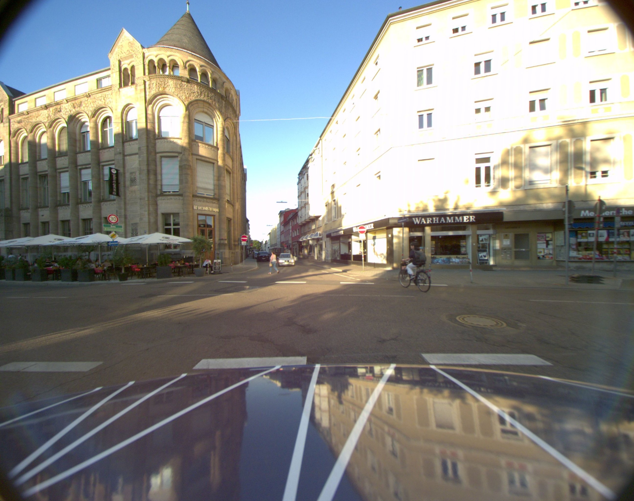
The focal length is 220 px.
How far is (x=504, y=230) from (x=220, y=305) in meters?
17.3

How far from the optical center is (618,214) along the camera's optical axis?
9.92 meters

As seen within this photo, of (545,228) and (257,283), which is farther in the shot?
(545,228)

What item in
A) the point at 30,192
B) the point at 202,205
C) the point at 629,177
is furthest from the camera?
the point at 30,192

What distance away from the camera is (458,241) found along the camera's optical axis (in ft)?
60.0

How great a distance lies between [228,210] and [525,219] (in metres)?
25.3

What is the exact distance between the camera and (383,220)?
54.7 feet

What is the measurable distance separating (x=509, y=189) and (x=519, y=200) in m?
0.92

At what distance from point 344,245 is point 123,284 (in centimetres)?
1897

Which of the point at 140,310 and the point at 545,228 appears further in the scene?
the point at 545,228

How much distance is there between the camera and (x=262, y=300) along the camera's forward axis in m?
7.30

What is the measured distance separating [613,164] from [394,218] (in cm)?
1199

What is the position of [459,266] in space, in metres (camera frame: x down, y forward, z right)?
(0.86, 14.51, 9.20)

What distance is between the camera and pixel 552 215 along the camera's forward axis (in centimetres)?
1279

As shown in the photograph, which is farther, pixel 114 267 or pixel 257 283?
pixel 114 267

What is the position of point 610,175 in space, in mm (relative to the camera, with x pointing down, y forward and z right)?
(-4382, 12654, 16585)

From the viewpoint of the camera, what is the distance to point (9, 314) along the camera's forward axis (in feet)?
21.9

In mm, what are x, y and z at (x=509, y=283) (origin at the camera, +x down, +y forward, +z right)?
(1386, 10221, 8798)

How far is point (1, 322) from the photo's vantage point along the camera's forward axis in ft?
19.8

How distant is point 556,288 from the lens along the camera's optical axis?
29.6 ft

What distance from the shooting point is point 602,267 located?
12.6 meters

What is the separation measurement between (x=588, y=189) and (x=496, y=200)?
4.52 meters

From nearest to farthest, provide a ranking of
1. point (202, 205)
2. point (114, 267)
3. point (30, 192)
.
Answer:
1. point (114, 267)
2. point (202, 205)
3. point (30, 192)
